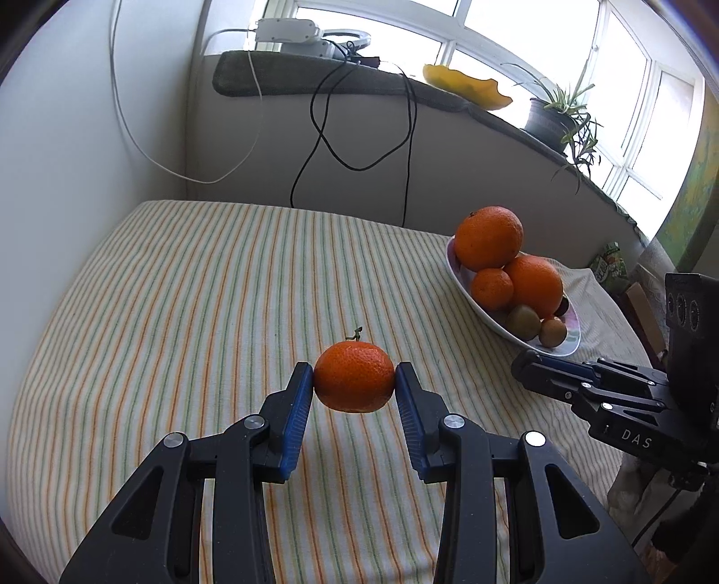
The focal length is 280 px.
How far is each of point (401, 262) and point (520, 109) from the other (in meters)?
0.666

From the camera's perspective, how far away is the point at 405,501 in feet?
0.388

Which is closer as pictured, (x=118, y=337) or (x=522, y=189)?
(x=118, y=337)

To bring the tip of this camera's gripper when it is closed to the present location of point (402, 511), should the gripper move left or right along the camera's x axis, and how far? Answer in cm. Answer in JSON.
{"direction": "right", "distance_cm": 2.6}

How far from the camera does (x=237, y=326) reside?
0.176 metres

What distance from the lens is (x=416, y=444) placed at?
7.6 centimetres

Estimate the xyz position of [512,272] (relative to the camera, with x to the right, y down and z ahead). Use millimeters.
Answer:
(147, -25, 225)

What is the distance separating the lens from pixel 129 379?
124 mm

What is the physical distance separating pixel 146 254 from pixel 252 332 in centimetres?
13.9

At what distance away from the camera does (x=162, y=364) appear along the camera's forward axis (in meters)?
0.141

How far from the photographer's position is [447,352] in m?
0.206

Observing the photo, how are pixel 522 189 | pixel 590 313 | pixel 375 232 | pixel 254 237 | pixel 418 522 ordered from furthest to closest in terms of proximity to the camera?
pixel 522 189
pixel 590 313
pixel 375 232
pixel 254 237
pixel 418 522

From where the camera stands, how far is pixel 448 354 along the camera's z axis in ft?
0.670

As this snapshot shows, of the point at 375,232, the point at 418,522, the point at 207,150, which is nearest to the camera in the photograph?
the point at 418,522

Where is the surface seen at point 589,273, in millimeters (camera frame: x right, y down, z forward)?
(493, -54, 421)

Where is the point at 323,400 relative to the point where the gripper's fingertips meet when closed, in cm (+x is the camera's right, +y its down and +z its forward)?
(-1.3, 1.0, -1.5)

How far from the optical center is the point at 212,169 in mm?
402

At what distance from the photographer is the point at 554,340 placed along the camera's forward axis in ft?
0.637

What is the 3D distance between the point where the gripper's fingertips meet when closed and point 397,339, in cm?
8.0

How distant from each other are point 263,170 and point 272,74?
0.173 meters

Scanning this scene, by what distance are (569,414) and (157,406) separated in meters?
0.317

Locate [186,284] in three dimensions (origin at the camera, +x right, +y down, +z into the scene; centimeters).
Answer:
(-13.2, -1.2, 18.9)

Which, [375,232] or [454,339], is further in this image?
[375,232]

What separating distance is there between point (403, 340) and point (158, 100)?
1.388 ft

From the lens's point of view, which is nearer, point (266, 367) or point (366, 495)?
point (366, 495)

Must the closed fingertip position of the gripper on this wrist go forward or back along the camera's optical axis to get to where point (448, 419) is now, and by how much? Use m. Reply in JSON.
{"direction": "back", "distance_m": 0.053}

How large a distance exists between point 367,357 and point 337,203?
1.414 feet
